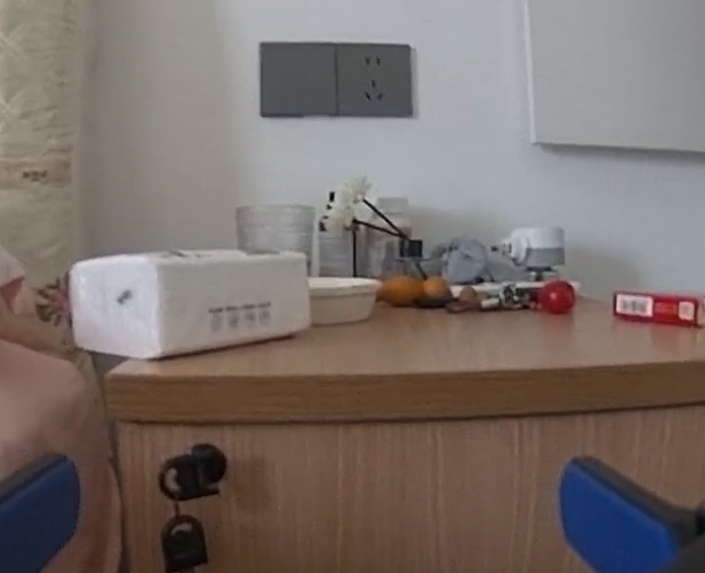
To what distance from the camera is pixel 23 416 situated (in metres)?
0.480

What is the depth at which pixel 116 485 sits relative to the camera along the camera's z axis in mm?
624

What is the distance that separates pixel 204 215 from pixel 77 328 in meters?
0.385

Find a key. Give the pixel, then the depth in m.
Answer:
(182,547), 0.373 m

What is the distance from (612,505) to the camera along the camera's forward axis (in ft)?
0.395

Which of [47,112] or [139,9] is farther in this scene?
[139,9]

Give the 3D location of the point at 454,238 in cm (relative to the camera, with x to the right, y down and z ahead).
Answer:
(12.0, -5.6, 87.5)

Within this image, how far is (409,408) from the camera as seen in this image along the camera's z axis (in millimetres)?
389

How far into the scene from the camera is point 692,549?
0.283 feet

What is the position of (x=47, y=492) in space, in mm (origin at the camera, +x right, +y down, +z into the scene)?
(-53, 36, 120)

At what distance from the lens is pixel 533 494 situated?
15.87 inches

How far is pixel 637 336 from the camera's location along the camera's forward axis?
0.491 meters

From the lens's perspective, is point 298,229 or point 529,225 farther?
point 529,225

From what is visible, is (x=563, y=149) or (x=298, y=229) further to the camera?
(x=563, y=149)

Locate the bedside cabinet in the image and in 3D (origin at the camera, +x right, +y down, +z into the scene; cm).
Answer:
(448, 476), at (5.3, 10.4, 40.0)

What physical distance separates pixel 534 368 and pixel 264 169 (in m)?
0.520

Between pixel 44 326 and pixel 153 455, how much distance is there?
1.176 ft

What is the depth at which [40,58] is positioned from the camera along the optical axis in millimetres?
678

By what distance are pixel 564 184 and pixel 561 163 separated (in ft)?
0.082
